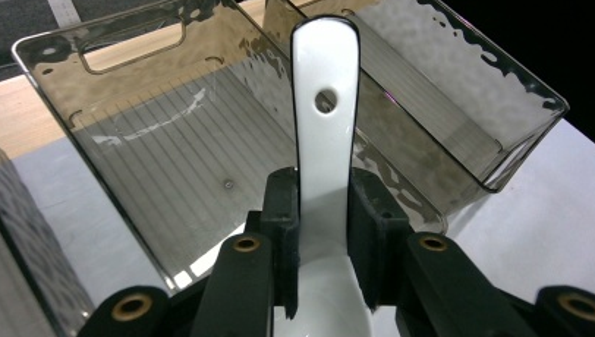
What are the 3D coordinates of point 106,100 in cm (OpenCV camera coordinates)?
(-16.2, -5.8, 26.6)

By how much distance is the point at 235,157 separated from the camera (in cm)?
27.6

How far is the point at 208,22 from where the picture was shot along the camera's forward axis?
28.3 centimetres

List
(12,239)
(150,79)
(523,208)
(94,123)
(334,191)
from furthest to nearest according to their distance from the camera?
(523,208), (150,79), (94,123), (12,239), (334,191)

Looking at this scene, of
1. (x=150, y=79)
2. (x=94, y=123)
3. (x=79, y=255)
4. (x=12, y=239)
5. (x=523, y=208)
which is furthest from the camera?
(x=523, y=208)

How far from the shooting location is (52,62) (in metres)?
0.221

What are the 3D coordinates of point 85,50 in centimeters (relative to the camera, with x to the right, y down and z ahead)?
(-15.6, -8.7, 23.2)

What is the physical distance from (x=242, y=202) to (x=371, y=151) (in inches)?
4.33

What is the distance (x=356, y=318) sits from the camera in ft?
0.307

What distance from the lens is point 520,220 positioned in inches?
12.30

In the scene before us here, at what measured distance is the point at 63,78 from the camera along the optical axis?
9.25 inches

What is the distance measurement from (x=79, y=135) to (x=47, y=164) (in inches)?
1.24

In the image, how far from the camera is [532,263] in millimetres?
292

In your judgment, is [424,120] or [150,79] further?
[424,120]

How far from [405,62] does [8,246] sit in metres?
0.396

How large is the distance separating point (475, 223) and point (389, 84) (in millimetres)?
173

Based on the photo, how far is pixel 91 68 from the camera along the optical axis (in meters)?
0.244

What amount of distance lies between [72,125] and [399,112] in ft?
0.852

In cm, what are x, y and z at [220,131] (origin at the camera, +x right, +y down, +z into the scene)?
(-6.9, -3.3, 28.6)

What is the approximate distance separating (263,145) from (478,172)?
223 mm

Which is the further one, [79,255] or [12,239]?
[79,255]

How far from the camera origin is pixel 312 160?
90 mm
